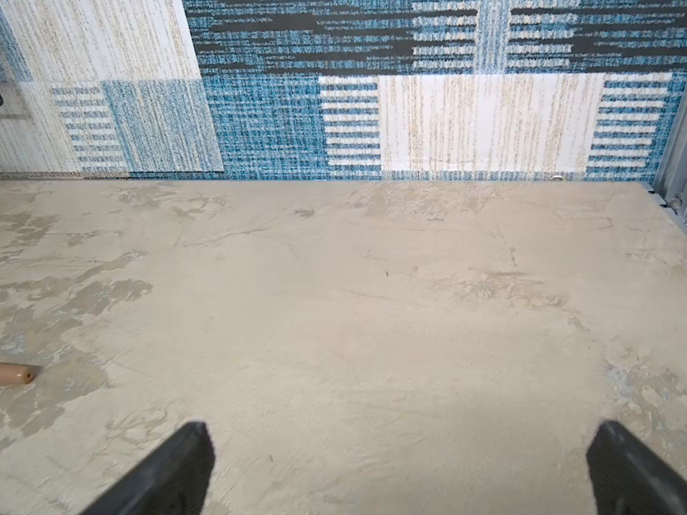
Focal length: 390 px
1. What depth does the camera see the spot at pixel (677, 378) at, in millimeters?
224 mm.
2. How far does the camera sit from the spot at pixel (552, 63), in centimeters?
38.7 cm.
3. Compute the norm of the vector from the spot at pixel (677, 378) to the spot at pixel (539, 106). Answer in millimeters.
302 mm.
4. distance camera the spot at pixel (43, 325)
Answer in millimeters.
339 mm.
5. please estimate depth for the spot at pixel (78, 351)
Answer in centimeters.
31.3 cm.
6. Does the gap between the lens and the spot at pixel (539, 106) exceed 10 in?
Yep.
